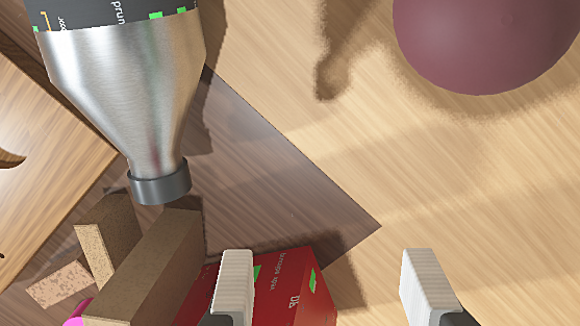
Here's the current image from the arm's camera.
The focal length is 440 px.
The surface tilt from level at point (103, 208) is 90 deg.
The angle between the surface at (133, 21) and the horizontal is 38 deg.
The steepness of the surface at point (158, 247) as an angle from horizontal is 90 deg.
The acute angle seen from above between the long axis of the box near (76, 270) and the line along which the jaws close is 34 deg.
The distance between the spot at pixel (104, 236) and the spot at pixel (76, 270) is 42 millimetres.
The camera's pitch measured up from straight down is 28 deg.
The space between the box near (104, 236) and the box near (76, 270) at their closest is 6 millimetres.
